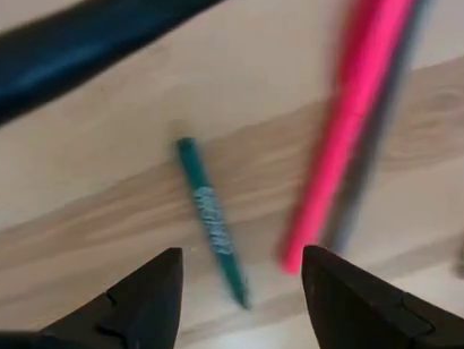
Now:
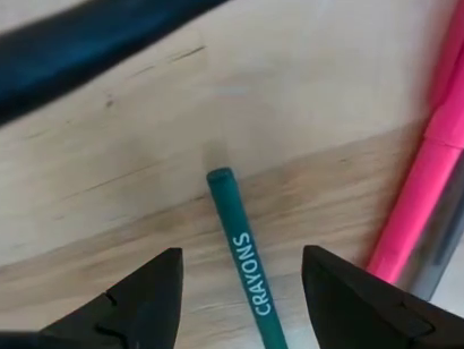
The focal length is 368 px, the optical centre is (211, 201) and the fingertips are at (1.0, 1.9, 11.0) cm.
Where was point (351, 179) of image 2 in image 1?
[284, 143]
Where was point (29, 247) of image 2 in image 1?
[32, 211]
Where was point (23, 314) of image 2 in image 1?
[28, 268]
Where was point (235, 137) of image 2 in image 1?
[196, 113]
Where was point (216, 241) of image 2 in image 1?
[183, 197]
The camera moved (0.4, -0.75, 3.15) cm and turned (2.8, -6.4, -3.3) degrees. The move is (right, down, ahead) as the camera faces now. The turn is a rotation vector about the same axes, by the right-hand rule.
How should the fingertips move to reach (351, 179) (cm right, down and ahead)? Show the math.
In image 1: (284, 143)
Lens distortion: small
Without the rotation = (284, 143) rotated by (-2.8, 6.4, 3.3) degrees = (330, 165)
Parallax in x = 330 - 351 = -21 px
Pixels from centre = 330 - 211 = 119 px
Depth = (focal length · move right - pixels from centre · move ahead) / parallax = (368 · 0.4 - 119 · 3.15) / (-21) = (147.2 - 374.85) / (-21) = -227.65 / (-21) = 10.8 cm
Right of the camera = (x - centre x) · depth / focal length = (351 - 211) · 10.8 / 368 = 4.1 cm
Down from the camera = (y - centre y) · depth / focal length = (179 - 201) · 10.8 / 368 = -0.6 cm
From the fingertips = (right, down, depth) - fingertips = (4.1, -0.6, 10.8) - (1.0, 1.9, 11.0) = (3.1, -2.5, -0.2) cm
Between the fingers? no
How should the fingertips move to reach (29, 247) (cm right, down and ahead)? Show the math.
In image 1: (32, 211)
Lens distortion: small
Without the rotation = (32, 211) rotated by (-2.8, 6.4, 3.3) degrees = (79, 219)
Parallax in x = 79 - 29 = 50 px
Pixels from centre = 79 - 211 = -132 px
Depth = (focal length · move right - pixels from centre · move ahead) / parallax = (368 · 0.4 - (-132) · 3.15) / 50 = (147.2 - (-415.8)) / 50 = 563 / 50 = 11.3 cm
Right of the camera = (x - centre x) · depth / focal length = (29 - 211) · 11.3 / 368 = -5.6 cm
Down from the camera = (y - centre y) · depth / focal length = (247 - 201) · 11.3 / 368 = 1.4 cm
From the fingertips = (right, down, depth) - fingertips = (-5.6, 1.4, 11.3) - (1.0, 1.9, 11.0) = (-6.6, -0.5, 0.3) cm
Between the fingers? no
